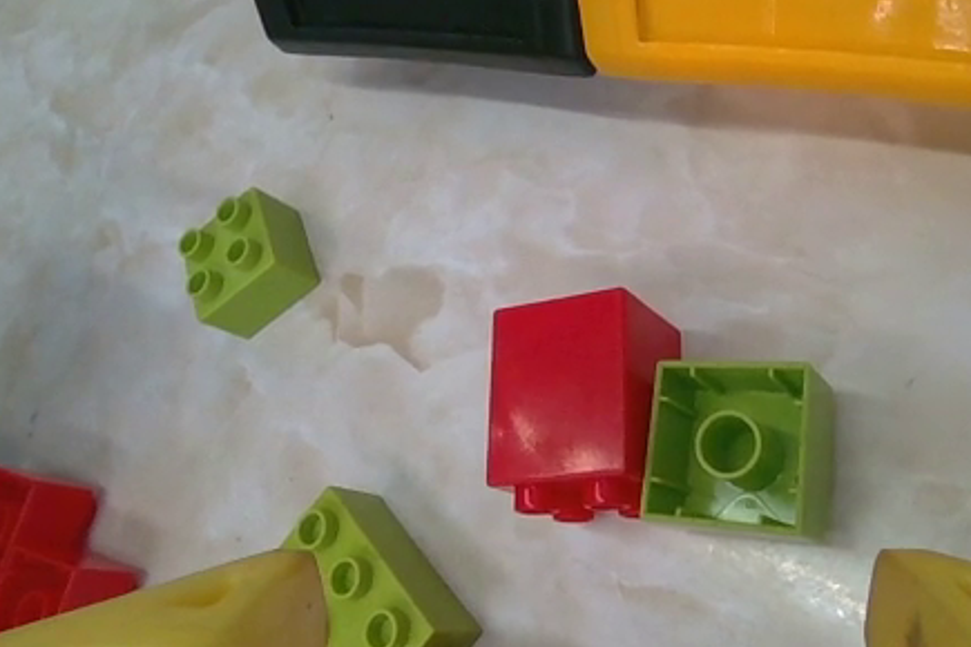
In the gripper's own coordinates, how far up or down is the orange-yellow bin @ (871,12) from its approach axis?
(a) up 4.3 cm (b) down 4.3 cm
a
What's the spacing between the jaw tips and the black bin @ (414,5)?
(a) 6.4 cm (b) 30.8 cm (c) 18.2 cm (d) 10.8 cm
c
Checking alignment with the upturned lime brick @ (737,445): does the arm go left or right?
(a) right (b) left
a
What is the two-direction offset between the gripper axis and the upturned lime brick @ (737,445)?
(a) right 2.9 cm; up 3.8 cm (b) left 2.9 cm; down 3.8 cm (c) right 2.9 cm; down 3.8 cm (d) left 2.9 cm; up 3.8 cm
c
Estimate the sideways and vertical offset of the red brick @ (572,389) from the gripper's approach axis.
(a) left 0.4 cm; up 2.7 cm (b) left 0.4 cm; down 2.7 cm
b
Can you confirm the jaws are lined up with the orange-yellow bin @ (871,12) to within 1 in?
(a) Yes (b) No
b
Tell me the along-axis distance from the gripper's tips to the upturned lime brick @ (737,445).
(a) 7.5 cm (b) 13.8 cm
a
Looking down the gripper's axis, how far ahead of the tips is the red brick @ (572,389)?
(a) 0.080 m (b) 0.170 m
a
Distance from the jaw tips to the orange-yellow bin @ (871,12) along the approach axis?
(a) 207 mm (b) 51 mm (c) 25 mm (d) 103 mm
d
